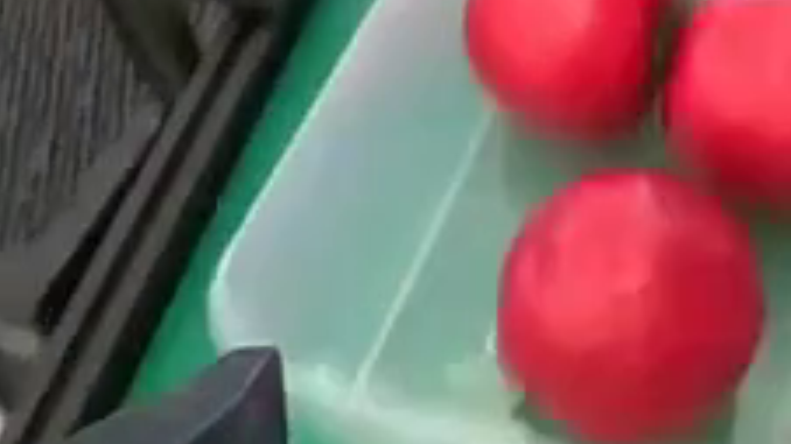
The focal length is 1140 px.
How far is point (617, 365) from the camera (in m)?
0.259
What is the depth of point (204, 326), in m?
0.338
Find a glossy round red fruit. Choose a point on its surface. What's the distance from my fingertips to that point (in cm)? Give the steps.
Where the fingertips would meet: at (639, 421), depth ~ 11.0 cm
Glossy round red fruit: at (631, 319), depth ~ 25.8 cm
Forward = object depth - fingertip depth = 25.8 - 11.0 = 14.8 cm
Right of the fingertips ~ 1.2 cm
Down from the fingertips ~ 0.3 cm
Distance = sqrt(forward**2 + right**2 + down**2) = sqrt(14.8**2 + 1.2**2 + 0.3**2) = 14.9 cm
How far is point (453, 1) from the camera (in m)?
0.322
